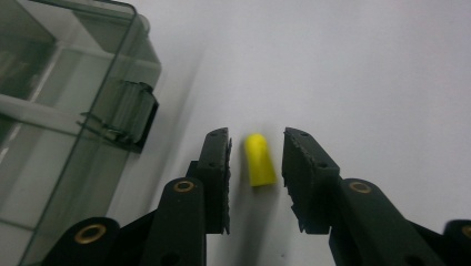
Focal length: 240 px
**Tell me the actual length of the small yellow foam plug.
Options: 0.7 cm | 1.3 cm | 2.4 cm**
2.4 cm

**Please work out how wide the small yellow foam plug is.**
1.0 cm.

